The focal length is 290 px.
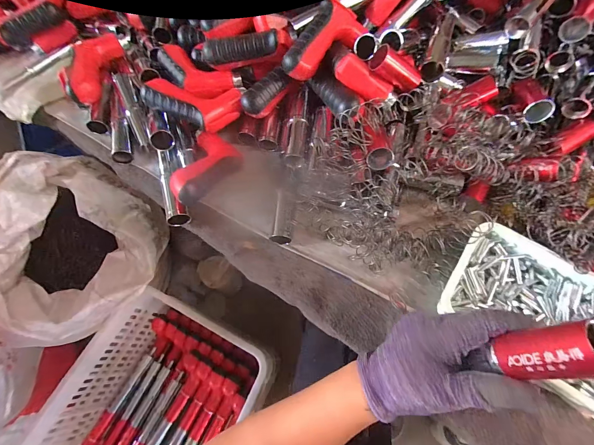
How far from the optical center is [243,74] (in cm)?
43.0

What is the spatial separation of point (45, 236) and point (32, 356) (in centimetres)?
26.9

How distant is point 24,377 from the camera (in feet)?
2.049

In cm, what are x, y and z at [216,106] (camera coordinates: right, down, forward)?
(-11.1, -16.0, 39.7)

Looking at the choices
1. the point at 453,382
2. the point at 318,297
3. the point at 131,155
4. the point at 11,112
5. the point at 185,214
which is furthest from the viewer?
the point at 11,112

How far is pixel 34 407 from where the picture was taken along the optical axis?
655 mm

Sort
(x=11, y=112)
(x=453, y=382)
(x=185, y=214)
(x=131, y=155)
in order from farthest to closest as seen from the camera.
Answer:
1. (x=11, y=112)
2. (x=131, y=155)
3. (x=185, y=214)
4. (x=453, y=382)

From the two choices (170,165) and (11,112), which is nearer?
(170,165)

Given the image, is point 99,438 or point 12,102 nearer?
point 12,102

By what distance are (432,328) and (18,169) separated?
741mm

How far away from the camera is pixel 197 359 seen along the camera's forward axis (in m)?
0.651

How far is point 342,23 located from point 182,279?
0.801 m

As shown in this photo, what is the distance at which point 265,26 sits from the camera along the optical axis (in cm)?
41.0

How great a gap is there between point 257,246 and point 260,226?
4.8 centimetres

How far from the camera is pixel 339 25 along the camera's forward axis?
0.376 m

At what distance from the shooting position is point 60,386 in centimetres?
58.6

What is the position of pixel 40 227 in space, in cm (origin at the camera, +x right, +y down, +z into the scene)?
(-59.5, 1.3, 66.9)

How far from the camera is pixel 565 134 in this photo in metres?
0.377

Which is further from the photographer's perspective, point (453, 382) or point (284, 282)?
point (284, 282)

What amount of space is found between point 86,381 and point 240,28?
767 mm

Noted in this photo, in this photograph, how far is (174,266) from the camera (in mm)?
884

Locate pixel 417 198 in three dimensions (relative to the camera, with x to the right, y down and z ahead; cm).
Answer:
(15.9, -3.2, 38.0)
